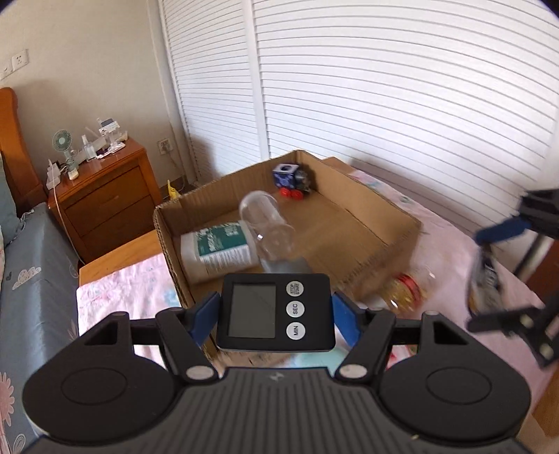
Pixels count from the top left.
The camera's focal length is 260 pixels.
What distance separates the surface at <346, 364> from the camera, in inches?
2.5
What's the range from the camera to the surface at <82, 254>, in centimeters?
90.8
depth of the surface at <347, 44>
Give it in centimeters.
43.5
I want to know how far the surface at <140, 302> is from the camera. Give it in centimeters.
30.8
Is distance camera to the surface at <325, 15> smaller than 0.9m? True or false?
True.
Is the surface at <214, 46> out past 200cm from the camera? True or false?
False.
